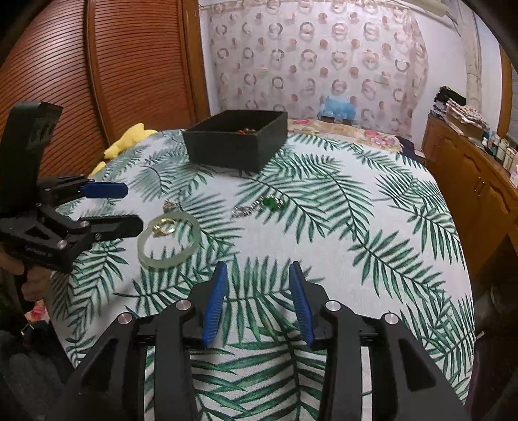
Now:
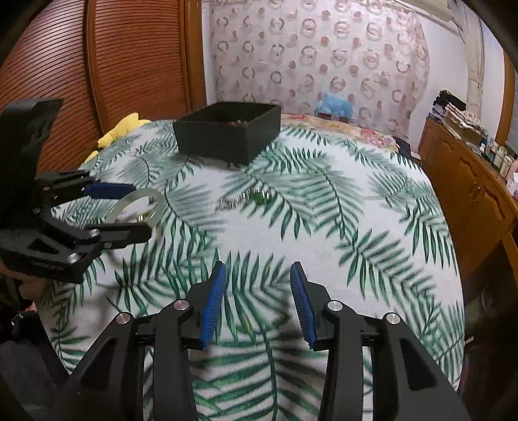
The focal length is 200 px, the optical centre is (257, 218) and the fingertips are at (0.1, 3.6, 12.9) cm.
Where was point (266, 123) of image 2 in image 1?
[274, 131]
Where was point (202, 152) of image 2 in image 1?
[213, 161]
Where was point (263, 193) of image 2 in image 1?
[276, 199]
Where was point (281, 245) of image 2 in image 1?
[297, 249]
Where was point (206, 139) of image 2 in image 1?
[217, 148]
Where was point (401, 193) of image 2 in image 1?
[408, 193]
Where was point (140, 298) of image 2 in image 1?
[160, 306]
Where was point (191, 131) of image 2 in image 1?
[201, 141]
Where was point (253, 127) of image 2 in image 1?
[262, 135]
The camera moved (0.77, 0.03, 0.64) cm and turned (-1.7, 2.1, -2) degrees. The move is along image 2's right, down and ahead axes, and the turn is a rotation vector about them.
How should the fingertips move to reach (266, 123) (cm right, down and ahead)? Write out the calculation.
Match in image 1: (274, 131)
Lens distortion: small
Without the rotation = (274, 131) rotated by (1.7, -2.1, 2) degrees = (270, 125)
Shift in x = 270 − 266 = 4 px, too small to triangulate
Depth ≈ 26.4 cm
Right of the camera ≈ 1.2 cm
Down from the camera ≈ -13.6 cm
From the fingertips = (right, down, depth) − fingertips = (1.2, -13.6, 26.4) − (0.1, 3.6, 12.9) = (1.1, -17.2, 13.5) cm
If I closed now, would that point be between the fingertips? no
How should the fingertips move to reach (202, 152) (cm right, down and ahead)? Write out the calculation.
Match in image 1: (213, 161)
Lens distortion: small
Without the rotation = (213, 161) rotated by (1.7, -2.1, 2) degrees = (207, 152)
Shift in x = 207 − 202 = 5 px, too small to triangulate
Depth ≈ 27.4 cm
Right of the camera ≈ -8.2 cm
Down from the camera ≈ -9.7 cm
From the fingertips = (right, down, depth) − fingertips = (-8.2, -9.7, 27.4) − (0.1, 3.6, 12.9) = (-8.3, -13.3, 14.5) cm
If I closed now, would that point be between the fingertips? no
